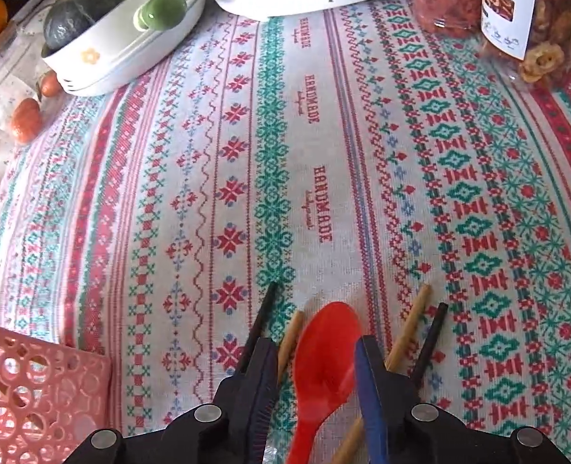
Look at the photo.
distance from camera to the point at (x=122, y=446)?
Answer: 6.3 centimetres
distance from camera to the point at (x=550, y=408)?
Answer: 9.2 centimetres
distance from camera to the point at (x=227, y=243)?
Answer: 17.5 centimetres
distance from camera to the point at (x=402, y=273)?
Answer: 13.9 centimetres
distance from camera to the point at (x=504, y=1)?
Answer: 11.3 centimetres
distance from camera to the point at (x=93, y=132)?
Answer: 26.6 centimetres
